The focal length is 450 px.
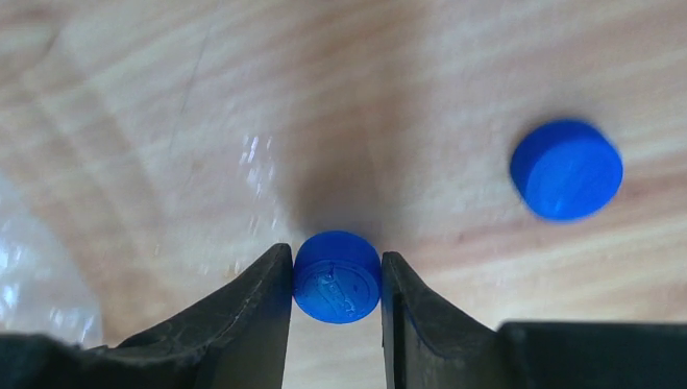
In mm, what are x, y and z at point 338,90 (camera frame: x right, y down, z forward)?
(-1, -30, 130)

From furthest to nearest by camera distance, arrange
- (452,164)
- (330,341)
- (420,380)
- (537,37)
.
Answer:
1. (330,341)
2. (452,164)
3. (537,37)
4. (420,380)

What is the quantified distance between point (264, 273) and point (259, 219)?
4.1 cm

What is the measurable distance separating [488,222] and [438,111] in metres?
0.045

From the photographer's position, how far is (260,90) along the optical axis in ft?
0.431

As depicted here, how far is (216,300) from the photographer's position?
0.317ft

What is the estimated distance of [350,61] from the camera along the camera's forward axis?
0.126 m

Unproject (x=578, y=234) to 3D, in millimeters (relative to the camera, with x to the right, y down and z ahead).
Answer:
(82, 14, 154)

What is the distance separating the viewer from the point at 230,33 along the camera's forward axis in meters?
0.123

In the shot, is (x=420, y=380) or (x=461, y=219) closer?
(x=420, y=380)

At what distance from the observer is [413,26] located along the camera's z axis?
0.120 meters

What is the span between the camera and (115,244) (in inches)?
6.42

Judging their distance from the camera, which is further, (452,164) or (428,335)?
(452,164)

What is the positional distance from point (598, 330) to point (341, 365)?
0.176 m

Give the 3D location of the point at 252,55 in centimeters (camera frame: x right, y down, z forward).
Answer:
(-2.5, -3.9, 12.6)

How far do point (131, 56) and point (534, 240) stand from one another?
0.464 feet

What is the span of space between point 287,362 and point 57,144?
122 mm

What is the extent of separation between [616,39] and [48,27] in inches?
6.12

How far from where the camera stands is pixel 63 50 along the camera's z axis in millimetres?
127

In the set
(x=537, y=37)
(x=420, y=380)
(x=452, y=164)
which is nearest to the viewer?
(x=420, y=380)

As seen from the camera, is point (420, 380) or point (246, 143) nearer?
point (420, 380)

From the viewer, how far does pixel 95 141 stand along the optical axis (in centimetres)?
14.2

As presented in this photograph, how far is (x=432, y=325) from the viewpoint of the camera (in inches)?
3.15
